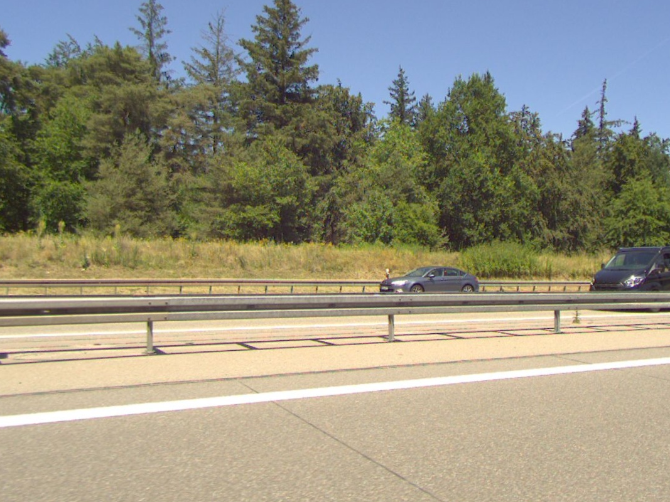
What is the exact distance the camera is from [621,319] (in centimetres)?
1429

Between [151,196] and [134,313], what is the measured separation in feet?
136

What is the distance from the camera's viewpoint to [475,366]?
7801mm

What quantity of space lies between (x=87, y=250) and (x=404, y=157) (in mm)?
31839

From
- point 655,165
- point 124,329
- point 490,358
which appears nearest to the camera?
point 490,358

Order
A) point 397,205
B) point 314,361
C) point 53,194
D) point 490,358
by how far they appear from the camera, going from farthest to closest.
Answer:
point 397,205, point 53,194, point 490,358, point 314,361

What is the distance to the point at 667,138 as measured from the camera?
263 feet

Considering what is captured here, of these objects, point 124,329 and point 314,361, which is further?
point 124,329

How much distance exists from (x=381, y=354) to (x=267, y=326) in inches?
137

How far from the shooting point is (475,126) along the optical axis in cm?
5928

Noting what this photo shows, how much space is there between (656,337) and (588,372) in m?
4.51

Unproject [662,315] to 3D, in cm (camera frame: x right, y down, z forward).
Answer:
(814, 154, 1552)

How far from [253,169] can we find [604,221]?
43591 mm

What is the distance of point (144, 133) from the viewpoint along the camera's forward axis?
158ft

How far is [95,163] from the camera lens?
4458 cm

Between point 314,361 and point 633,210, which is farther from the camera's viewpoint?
point 633,210

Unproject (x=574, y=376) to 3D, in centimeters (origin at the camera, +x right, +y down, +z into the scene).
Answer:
(281, 141, 730)

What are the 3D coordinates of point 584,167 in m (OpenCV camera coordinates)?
(29.00, -9.37, 72.47)

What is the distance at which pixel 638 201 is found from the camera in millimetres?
66745

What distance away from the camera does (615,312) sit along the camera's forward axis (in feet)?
53.4

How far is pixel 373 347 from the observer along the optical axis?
9048mm

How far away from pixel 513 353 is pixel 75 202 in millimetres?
41072
